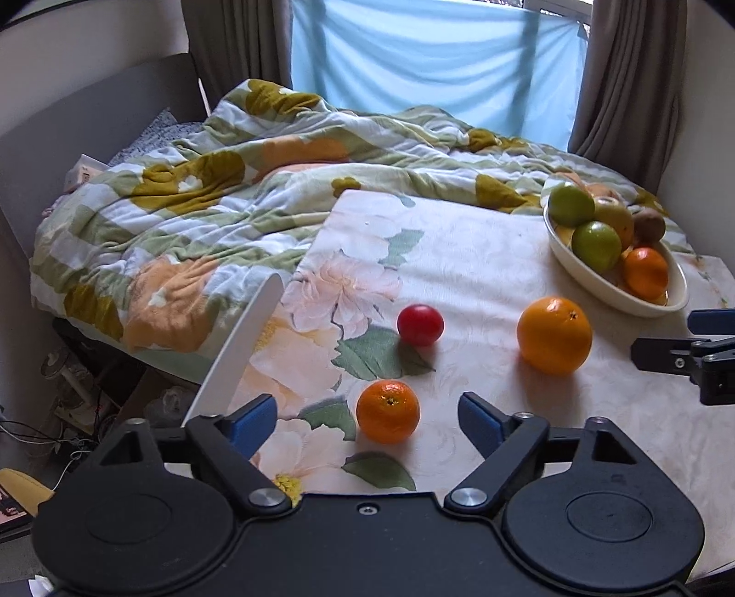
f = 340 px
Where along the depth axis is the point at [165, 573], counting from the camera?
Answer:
3.6cm
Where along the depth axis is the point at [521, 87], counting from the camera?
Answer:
108.7cm
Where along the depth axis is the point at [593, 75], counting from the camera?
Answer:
84.2cm
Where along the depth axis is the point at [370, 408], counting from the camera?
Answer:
17.8cm
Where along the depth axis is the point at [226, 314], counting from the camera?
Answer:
51.5cm
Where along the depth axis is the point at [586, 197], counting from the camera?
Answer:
27.2cm
